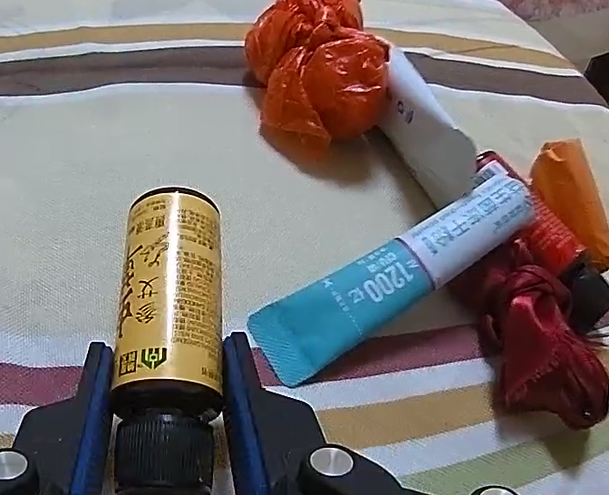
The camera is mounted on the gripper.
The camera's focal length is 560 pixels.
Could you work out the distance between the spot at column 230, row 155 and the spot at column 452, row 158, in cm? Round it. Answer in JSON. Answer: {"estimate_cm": 8}
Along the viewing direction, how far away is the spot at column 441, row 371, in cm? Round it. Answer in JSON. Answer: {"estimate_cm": 15}
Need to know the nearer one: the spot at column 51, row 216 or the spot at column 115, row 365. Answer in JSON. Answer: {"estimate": "spot at column 115, row 365"}
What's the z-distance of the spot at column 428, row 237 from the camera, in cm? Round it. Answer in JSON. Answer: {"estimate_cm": 16}
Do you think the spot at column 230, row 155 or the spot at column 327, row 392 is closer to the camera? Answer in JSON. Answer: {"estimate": "spot at column 327, row 392"}
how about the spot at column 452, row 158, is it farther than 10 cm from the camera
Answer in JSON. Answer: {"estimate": true}
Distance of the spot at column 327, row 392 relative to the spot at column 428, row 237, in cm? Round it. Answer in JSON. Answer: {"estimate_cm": 5}
